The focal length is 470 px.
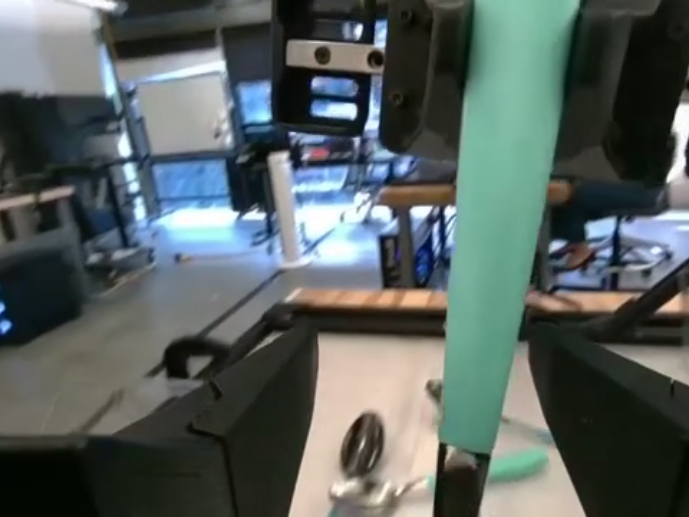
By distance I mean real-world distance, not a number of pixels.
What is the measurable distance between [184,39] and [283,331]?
16.881 ft

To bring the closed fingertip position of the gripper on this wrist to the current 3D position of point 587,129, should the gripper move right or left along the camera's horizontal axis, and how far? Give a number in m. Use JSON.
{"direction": "right", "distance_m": 0.034}

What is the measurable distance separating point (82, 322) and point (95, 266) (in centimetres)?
87.1

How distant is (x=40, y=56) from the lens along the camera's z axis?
15.085 ft

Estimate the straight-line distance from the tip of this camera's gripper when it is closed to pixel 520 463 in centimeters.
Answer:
35.7

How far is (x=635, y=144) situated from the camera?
12.2 cm

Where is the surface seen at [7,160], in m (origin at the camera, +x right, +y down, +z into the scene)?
(-2.534, -0.743, 3.698)

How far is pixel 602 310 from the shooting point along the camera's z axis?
2.091ft

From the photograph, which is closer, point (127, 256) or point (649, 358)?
point (649, 358)

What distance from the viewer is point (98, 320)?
318.9 cm

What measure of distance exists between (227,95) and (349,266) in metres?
2.579

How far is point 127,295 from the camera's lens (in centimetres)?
363.4

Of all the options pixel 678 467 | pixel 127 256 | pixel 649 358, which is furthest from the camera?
pixel 127 256

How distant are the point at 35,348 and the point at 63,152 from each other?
1691mm

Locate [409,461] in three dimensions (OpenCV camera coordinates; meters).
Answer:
(0.062, 0.191, 0.432)

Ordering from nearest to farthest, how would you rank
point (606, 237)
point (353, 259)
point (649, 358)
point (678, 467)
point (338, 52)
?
point (678, 467) → point (338, 52) → point (649, 358) → point (606, 237) → point (353, 259)

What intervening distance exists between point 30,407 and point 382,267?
1869 millimetres

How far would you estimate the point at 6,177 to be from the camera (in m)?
3.660

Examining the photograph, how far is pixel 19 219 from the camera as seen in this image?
352.1 cm

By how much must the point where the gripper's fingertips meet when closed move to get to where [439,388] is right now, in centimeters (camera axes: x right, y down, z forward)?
(8.5, 12.0, 38.6)

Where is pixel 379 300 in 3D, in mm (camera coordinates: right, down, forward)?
(61, 72, 793)

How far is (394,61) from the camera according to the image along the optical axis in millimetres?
146

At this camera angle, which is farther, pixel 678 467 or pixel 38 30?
pixel 38 30

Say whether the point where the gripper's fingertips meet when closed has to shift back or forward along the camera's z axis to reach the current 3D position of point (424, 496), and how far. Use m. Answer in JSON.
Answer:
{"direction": "forward", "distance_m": 0.281}

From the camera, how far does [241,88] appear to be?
496.4 centimetres

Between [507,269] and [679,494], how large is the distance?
0.197 feet

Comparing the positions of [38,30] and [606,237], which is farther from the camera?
[38,30]
